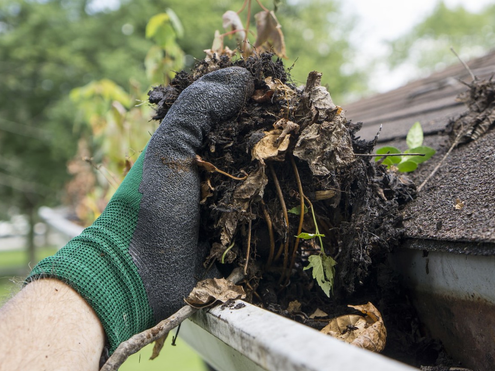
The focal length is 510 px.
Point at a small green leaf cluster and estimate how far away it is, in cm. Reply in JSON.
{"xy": [319, 259], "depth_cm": 31.5}
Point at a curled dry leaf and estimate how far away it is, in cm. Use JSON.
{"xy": [323, 131], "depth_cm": 31.2}
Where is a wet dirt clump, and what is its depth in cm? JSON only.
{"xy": [301, 198], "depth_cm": 31.5}
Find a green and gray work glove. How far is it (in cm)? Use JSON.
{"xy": [150, 219], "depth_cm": 30.9}
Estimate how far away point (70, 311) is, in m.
0.281
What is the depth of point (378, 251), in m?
0.306
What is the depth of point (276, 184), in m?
0.315
